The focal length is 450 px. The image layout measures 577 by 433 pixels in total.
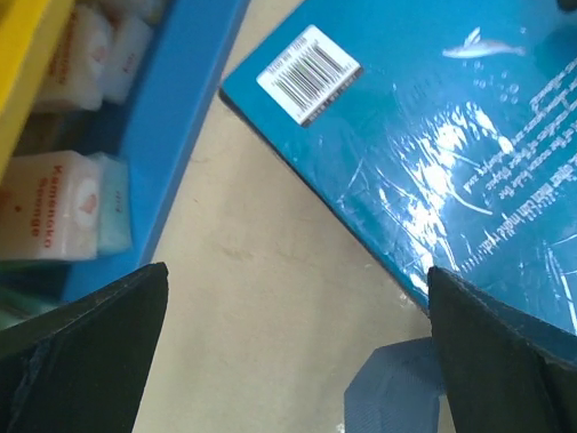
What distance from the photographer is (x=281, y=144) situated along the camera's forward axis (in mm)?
184

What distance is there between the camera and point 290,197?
0.308 meters

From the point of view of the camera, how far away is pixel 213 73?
0.338 m

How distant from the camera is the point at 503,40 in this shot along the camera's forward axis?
0.521ft

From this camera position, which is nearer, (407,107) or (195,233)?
(407,107)

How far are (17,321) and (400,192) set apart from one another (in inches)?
10.21

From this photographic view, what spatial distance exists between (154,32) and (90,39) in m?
0.061

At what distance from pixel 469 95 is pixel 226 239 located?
20.4 cm

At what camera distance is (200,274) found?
32.4 cm

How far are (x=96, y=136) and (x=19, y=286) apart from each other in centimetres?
12.4

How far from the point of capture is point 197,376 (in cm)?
31.2

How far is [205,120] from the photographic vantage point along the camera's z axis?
344 mm

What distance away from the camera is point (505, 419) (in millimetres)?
86

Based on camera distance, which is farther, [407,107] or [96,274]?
[96,274]

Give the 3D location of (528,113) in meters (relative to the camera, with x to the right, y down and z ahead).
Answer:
(0.085, -0.037, 0.151)

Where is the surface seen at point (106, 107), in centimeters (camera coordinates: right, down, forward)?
(-14.5, -8.7, 36.2)

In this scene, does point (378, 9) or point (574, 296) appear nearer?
point (574, 296)

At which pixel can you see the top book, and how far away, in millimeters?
[497, 97], 156 millimeters
